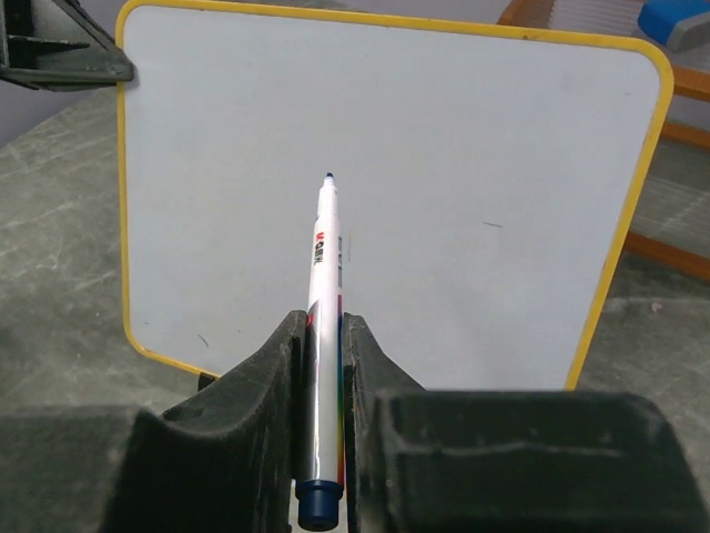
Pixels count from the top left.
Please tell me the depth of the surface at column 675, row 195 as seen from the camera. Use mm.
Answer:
489 mm
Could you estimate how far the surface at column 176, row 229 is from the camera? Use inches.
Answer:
13.3 in
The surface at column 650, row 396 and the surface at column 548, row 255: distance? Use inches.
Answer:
7.8 in
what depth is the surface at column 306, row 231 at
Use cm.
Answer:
32.0 cm
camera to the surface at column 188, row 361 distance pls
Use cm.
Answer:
36.7 cm
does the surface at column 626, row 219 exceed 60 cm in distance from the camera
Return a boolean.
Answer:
false
